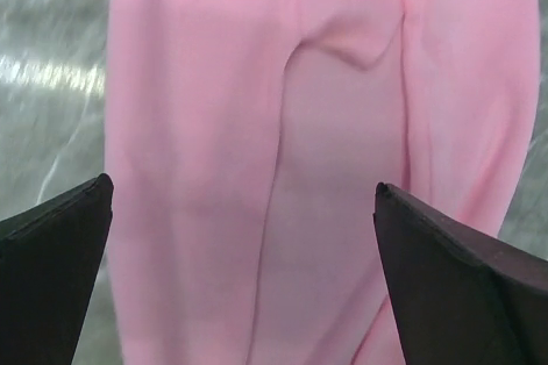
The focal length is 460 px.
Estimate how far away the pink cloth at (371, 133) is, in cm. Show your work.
Real span: about 24.2 cm
Edge pixels: (106, 133), (529, 133)
Span in pixels = 529 - 106 = 423 px
Distance = focal length * real span / span in pixels = 460 * 24.2 / 423 = 26.3 cm
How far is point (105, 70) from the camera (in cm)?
22.6
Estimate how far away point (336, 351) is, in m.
0.258
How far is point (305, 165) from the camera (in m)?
0.250
